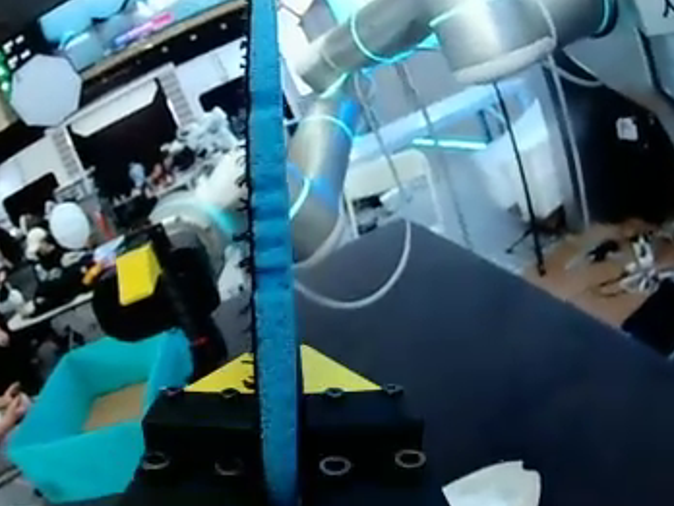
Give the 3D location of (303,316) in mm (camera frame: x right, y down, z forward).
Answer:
(-74, 145, 915)

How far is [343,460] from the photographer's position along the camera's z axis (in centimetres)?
7.3

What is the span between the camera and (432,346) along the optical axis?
2.168 feet

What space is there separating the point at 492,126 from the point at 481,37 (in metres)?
2.729

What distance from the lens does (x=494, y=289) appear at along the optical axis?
72.0 centimetres

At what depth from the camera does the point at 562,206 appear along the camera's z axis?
2070mm

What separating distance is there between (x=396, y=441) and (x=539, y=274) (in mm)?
2138

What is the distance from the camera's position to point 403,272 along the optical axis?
92.8 cm

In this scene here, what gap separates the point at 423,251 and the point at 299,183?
1.760 feet

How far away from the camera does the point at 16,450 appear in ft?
1.523

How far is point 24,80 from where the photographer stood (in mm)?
3484

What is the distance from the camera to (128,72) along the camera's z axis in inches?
224.11

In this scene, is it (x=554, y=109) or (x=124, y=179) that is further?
(x=124, y=179)

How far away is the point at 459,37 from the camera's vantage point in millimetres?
410

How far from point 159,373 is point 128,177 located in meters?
6.063

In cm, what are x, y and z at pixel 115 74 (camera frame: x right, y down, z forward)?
(-365.2, -289.3, 559.8)

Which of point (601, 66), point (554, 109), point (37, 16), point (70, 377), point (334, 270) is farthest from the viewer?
point (37, 16)

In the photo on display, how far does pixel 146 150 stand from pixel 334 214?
6381 millimetres

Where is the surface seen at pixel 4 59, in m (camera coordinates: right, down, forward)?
(-5.526, -3.081, 4.596)

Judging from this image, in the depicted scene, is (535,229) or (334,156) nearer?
(334,156)

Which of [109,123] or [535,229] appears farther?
[109,123]

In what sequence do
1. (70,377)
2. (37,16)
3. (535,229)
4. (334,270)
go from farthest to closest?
(37,16), (535,229), (334,270), (70,377)

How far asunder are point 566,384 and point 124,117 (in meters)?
6.898
